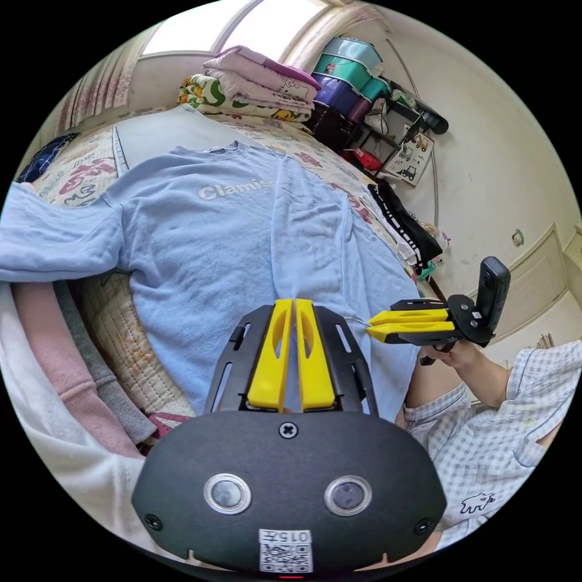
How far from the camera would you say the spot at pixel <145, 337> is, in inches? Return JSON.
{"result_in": 6.6}
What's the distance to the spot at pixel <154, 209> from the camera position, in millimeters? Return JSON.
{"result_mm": 203}
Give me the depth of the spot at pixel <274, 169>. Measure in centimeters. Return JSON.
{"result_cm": 44.3}
